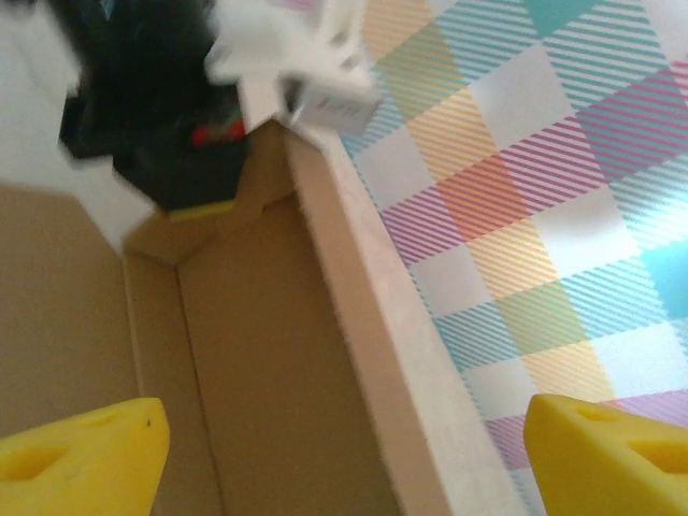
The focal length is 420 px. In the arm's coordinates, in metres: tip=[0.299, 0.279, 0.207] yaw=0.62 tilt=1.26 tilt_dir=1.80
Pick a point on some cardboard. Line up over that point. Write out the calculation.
Cardboard: pixel (240, 316)
Where the gripper would land: (38, 490)
Error right in the picture ~ 0.059 m
Error up in the picture ~ 0.094 m
Picture right, in the arm's axes = (cos(yaw), sin(yaw)) = (cos(0.62), sin(0.62)) = (0.814, 0.581)
Picture up, in the arm's axes = (-sin(yaw), cos(yaw)) = (-0.581, 0.814)
Move = error right * picture right + error up * picture up = 0.059 * (0.814, 0.581) + 0.094 * (-0.581, 0.814) = (-0.007, 0.111) m
Target = tip + move = (0.299, 0.279) + (-0.007, 0.111) = (0.292, 0.390) m
Distance to move = sqrt((-0.007)**2 + 0.111**2) = 0.111 m
Already lined up (within 0.02 m)? 0.111 >= 0.02, so no
